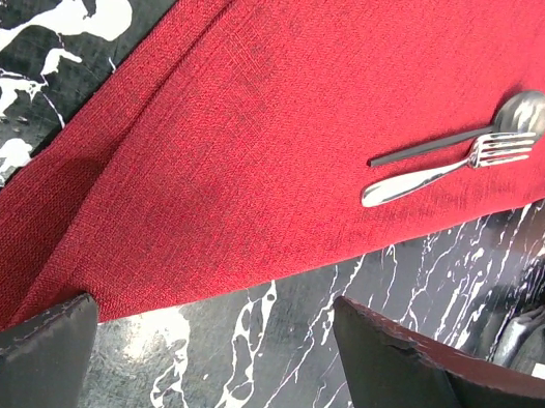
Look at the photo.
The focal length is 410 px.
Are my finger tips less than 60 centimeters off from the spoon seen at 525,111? yes
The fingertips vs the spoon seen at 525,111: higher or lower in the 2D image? The fingertips are lower in the 2D image.
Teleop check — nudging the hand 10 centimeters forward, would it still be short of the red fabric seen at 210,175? no
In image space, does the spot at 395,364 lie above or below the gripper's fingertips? In the picture, the spot at 395,364 is below the gripper's fingertips.
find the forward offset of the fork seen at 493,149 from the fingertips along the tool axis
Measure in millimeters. Looks like 195 millimeters.
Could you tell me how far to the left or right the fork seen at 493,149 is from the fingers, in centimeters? 22.2 centimeters right, more or less.
